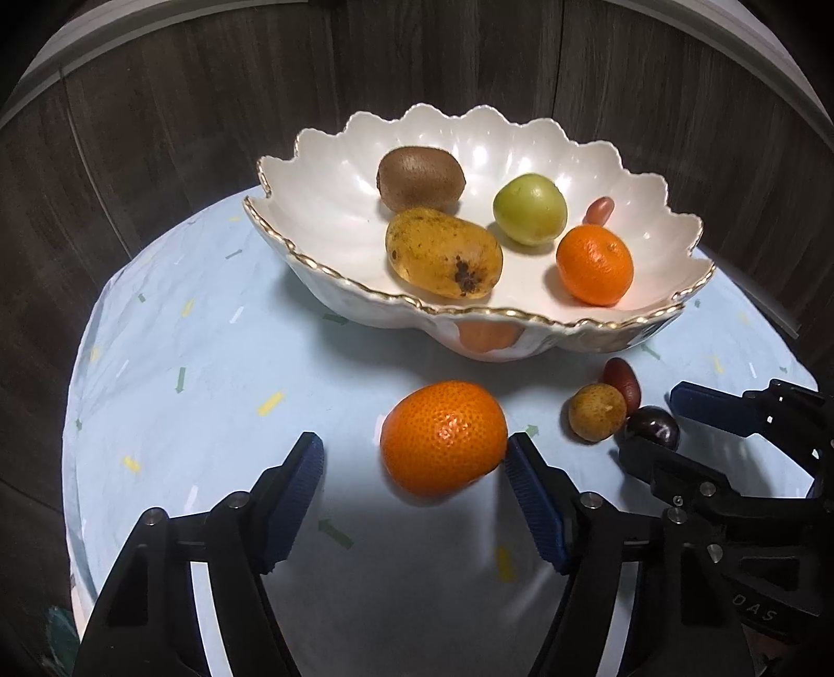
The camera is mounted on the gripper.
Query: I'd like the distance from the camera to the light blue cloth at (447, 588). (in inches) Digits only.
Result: 3.7
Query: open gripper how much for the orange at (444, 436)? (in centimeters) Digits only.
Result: 4.3
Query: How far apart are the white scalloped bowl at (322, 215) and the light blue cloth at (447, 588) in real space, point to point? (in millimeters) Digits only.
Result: 217
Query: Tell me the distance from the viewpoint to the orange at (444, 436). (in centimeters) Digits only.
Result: 9.3
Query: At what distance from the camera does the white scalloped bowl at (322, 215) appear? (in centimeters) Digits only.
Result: 19.4
